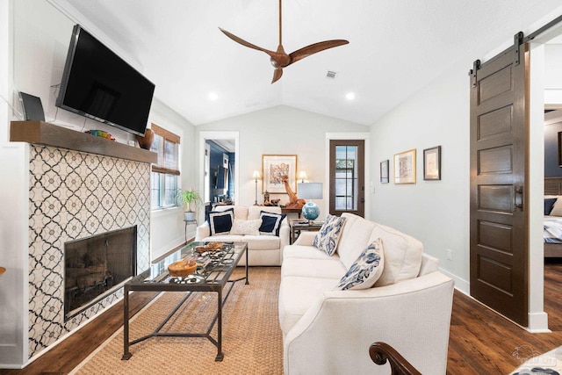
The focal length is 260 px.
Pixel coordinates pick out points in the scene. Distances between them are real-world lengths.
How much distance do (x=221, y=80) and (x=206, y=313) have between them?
129 inches

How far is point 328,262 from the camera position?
251 centimetres

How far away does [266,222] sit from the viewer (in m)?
4.02

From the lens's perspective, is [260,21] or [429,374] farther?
[260,21]

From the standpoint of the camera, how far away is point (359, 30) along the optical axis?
284 centimetres

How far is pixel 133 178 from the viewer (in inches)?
117

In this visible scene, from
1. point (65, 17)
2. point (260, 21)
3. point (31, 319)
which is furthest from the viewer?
point (260, 21)

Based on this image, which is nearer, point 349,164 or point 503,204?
point 503,204

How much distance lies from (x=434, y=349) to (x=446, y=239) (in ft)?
7.10

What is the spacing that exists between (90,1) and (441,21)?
3.09m

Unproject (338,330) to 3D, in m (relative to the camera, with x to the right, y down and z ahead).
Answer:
(0.28, 0.70, 1.30)

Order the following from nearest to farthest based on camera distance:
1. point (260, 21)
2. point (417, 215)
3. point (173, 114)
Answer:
point (260, 21) < point (417, 215) < point (173, 114)

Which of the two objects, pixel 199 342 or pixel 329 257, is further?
pixel 329 257

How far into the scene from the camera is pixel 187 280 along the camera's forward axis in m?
1.84

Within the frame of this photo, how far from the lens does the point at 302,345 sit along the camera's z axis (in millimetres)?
1282

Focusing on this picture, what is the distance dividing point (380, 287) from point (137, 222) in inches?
108

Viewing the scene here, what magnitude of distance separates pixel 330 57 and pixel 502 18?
70.1 inches

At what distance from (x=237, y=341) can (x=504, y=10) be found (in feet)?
10.9

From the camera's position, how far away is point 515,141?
2209 millimetres

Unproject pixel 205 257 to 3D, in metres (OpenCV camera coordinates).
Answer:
(-0.68, 0.64, 2.40)

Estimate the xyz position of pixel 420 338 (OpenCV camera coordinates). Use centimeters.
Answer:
(70, 76, 133)

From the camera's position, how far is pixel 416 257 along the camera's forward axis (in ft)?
4.86

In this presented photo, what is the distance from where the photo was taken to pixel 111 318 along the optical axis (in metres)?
2.33
